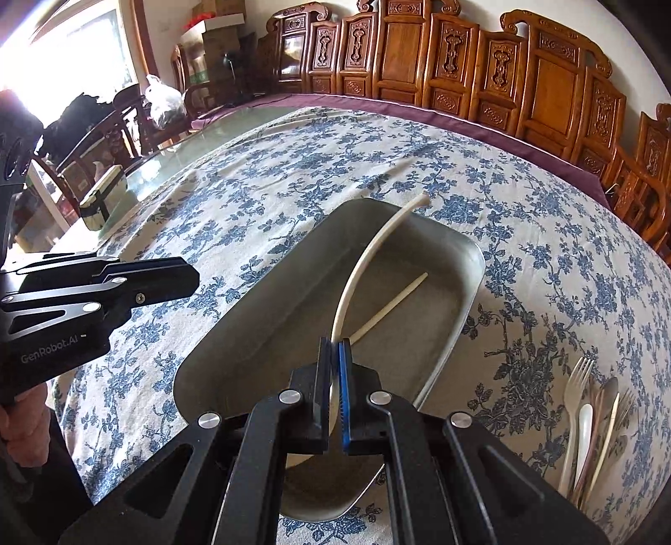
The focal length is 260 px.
<question>Kindly provide the distance between the point at (248, 110) and the point at (309, 376). Answer in meters.</question>
<answer>Approx. 0.878 m.</answer>
<question>Estimate the true distance between the point at (152, 315) and the point at (283, 284). Answer in meters.</question>
<answer>Approx. 0.157 m.</answer>
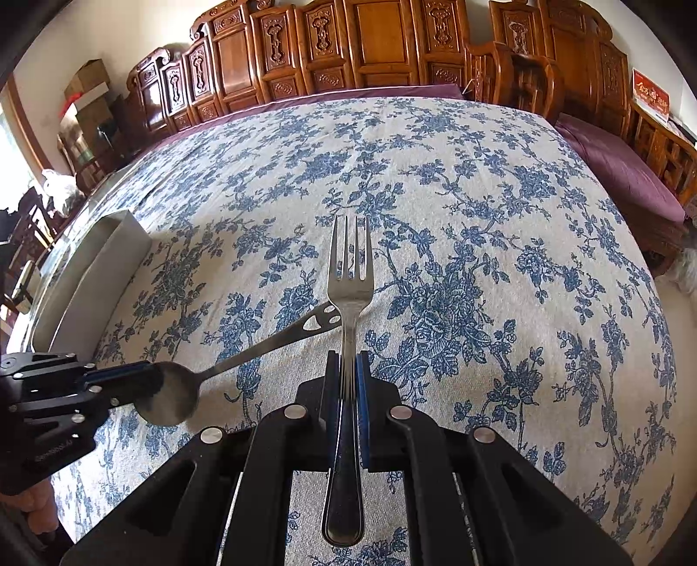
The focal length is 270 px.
<question>Kindly provide the distance between the point at (451, 167) and the point at (468, 83). Answer in meters.</question>
<answer>Approx. 0.849 m.</answer>
<question>Estimate the true distance between the point at (155, 469) and the point at (376, 301). Answer in meters.</question>
<answer>Approx. 0.194 m.</answer>
